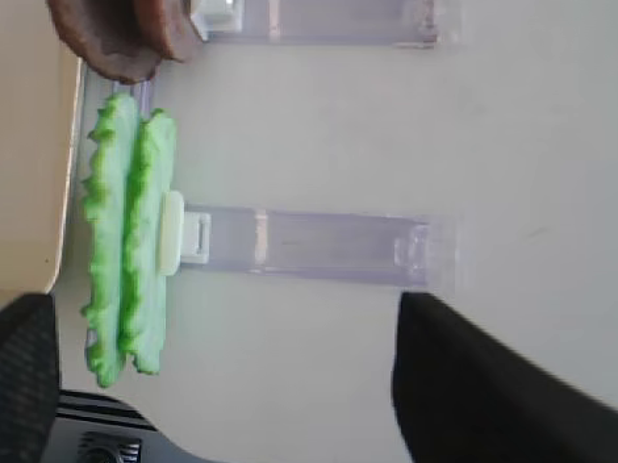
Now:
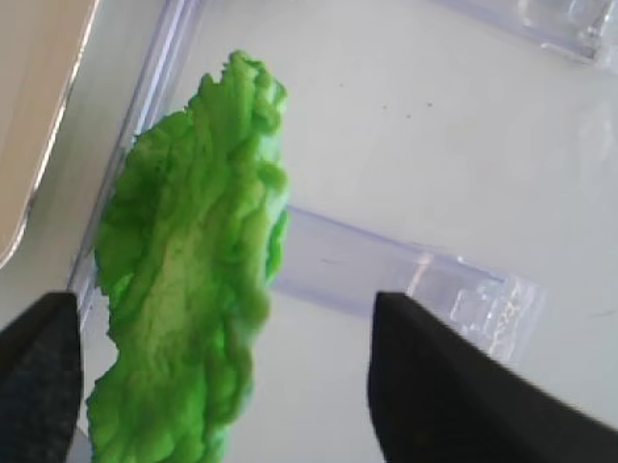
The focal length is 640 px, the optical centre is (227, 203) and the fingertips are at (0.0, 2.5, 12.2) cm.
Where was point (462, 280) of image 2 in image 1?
[395, 231]
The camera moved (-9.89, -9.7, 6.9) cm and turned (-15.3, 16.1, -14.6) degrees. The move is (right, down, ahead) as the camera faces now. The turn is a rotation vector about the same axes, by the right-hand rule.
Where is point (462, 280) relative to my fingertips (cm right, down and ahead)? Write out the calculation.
Match in image 1: (395, 231)
Lens distortion: small
Corrected for the turn = (395, 231) rotated by (15.3, -16.1, 14.6) degrees = (223, 79)
Disparity in x = 223 − 462 = -239 px
Pixels from centre = 223 − 227 = -4 px
Depth = (focal length × move right − pixels from centre × move ahead) ÷ disparity = (640 × (-9.89) − (-4) × 6.9) ÷ (-239) = (-6329.6 − (-27.6)) ÷ (-239) = -6302 ÷ (-239) = 26.4 cm
Right of the camera = (x − centre x) × depth ÷ focal length = (462 − 227) × 26.4 ÷ 640 = 9.7 cm
Down from the camera = (y − centre y) × depth ÷ focal length = (280 − 203) × 26.4 ÷ 640 = 3.2 cm
From the fingertips = (right, down, depth) − fingertips = (9.7, 3.2, 26.4) − (0.0, 2.5, 12.2) = (9.7, 0.7, 14.2) cm
Between the fingers? no
